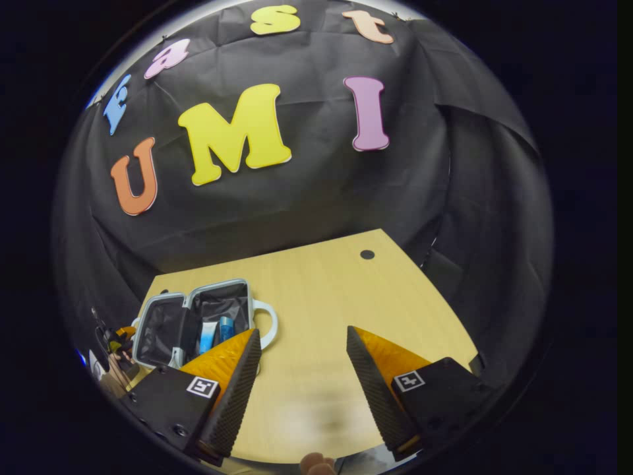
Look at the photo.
Tell me how far into the scene the surface at (294, 248) sits, measured from the camera.
1: 82.0 cm
2: 168.4 cm
Answer:
1
The surface at (412, 322) and the surface at (418, 243): which one is nearer to the camera?
1: the surface at (418, 243)
2: the surface at (412, 322)
Answer:
2
Camera-to-surface at (434, 340) range?
1: 84.3 cm
2: 40.4 cm
Answer:
2
Find the distance between the surface at (412, 322) and the surface at (198, 289).
1: 122.4 cm
2: 64.3 cm
Answer:
2
How far away from the viewer does the surface at (198, 289) sit?
1: 114.5 cm
2: 234.8 cm
3: 27.2 cm
4: 55.8 cm
Answer:
4
What distance separates the surface at (302, 103) from the camera?
1: 101.2 cm
2: 52.8 cm
Answer:
2
Work out how far the surface at (179, 105) is from the camera's viewpoint.
1: 44.2 cm
2: 93.8 cm
3: 20.8 cm
Answer:
1
